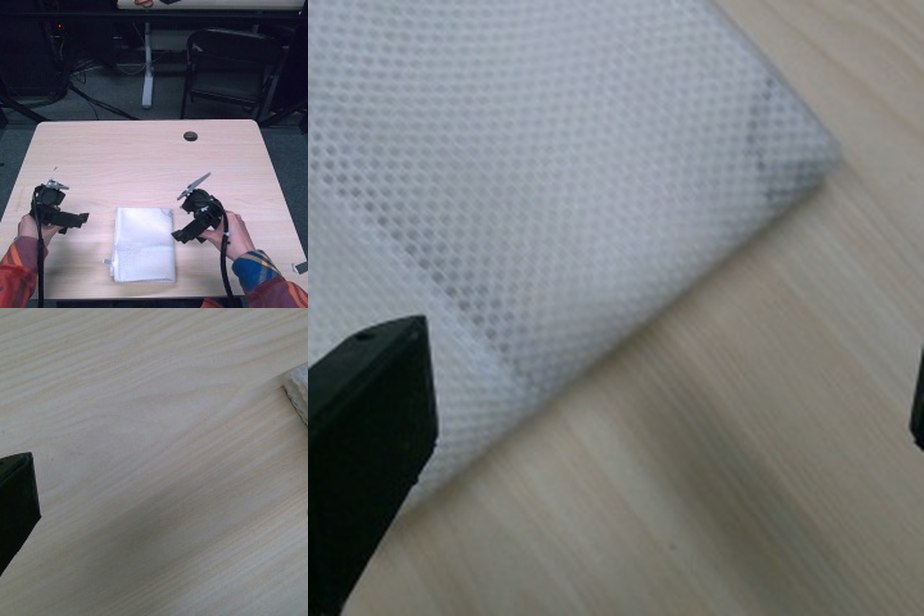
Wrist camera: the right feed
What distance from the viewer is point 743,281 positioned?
0.575ft

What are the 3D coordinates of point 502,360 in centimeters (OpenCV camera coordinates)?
(-3.7, 1.7, 18.0)

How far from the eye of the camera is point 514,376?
0.588 ft

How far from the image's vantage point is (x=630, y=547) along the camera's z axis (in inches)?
6.59

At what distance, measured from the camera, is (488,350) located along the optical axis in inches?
7.12

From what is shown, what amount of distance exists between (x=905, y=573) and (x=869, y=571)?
0.010m

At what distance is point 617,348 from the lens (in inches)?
6.97

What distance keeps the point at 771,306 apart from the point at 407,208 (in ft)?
0.405

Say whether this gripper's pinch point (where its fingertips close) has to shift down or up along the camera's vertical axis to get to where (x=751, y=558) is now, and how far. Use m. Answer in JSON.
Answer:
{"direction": "down", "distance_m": 0.068}

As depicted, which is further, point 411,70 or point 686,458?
point 411,70

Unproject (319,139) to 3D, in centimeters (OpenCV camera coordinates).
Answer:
(-10.1, -5.8, 19.2)

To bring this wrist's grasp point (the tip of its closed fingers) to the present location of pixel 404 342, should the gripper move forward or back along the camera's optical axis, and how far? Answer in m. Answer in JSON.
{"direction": "back", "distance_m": 0.027}

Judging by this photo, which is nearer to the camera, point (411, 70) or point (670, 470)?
point (670, 470)

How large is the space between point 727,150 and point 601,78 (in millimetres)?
50

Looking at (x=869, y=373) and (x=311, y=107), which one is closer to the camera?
(x=869, y=373)

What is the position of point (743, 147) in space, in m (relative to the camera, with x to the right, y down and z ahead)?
(0.041, -0.052, 0.181)

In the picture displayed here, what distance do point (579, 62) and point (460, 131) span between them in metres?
0.047

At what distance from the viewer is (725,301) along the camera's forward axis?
0.175m

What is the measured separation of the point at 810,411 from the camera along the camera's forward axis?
166mm

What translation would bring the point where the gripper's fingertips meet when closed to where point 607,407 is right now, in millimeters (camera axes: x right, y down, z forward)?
(-13, 24, 62)

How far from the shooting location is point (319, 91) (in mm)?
192

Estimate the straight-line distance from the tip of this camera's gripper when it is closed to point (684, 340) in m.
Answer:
0.063

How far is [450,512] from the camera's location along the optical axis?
0.582 ft

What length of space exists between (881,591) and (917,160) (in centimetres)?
13.2
